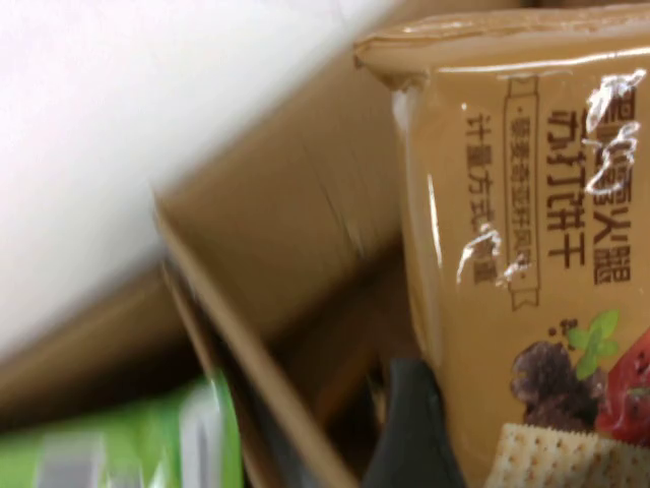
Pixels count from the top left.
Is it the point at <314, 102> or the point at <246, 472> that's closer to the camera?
the point at <246, 472>
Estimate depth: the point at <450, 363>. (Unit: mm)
103 millimeters
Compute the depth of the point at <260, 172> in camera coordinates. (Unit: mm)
352 millimeters
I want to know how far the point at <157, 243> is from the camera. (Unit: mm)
363 millimeters
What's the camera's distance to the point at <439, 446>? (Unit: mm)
82 millimeters
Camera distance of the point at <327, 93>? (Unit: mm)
350 millimeters
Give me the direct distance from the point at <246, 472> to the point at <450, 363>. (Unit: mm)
178 millimeters
